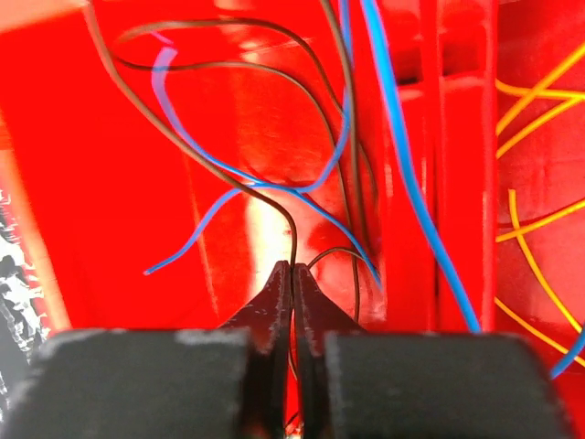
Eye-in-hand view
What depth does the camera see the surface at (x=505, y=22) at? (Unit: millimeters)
117 millimeters
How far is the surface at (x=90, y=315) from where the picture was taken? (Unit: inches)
4.8 inches
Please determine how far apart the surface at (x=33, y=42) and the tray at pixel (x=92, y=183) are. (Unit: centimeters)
4.4 centimeters
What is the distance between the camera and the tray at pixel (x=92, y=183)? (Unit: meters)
0.123 meters
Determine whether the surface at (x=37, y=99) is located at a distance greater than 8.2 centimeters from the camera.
yes
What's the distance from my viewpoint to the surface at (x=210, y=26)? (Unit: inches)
4.6 inches
